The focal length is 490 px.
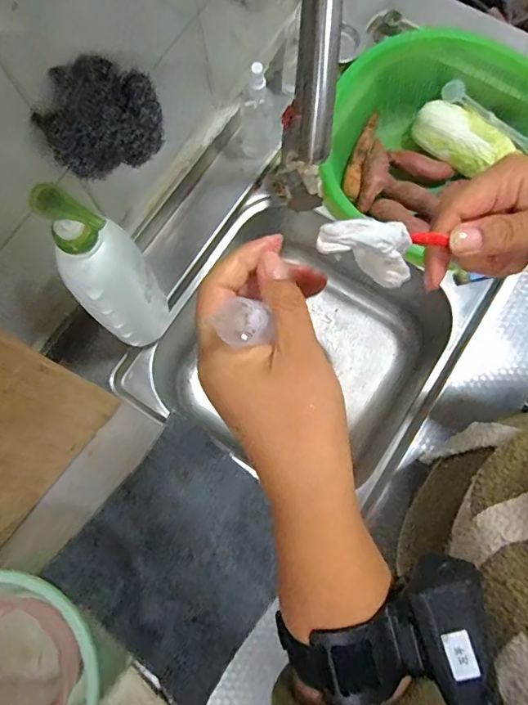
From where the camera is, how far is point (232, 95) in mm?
677

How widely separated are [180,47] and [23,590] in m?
0.628

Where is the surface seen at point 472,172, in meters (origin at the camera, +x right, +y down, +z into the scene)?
(0.335, -0.289, 0.783)

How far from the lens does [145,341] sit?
638 mm

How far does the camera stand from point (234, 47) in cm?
60.8

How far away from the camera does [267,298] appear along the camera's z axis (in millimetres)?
239

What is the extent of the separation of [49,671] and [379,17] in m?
1.003

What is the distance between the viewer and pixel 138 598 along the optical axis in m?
0.575

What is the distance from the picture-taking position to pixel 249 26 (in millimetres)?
585

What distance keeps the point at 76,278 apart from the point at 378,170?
51.1 cm

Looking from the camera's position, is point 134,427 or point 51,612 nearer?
point 51,612

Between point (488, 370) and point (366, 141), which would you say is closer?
point (488, 370)

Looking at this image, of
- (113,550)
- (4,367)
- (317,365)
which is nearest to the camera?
(317,365)

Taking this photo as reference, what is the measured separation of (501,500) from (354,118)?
2.213 feet

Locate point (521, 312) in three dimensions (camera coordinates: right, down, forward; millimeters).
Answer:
(341, -54, 647)

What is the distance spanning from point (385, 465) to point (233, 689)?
1.030 feet

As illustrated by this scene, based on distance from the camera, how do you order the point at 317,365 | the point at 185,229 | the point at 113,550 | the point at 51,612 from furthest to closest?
the point at 185,229, the point at 113,550, the point at 51,612, the point at 317,365

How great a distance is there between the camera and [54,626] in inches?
20.41

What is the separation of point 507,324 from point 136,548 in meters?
0.557

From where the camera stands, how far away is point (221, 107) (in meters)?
0.690

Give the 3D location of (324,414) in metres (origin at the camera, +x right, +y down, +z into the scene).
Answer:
(0.029, 0.029, 0.233)

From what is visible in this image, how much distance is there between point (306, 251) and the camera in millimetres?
841
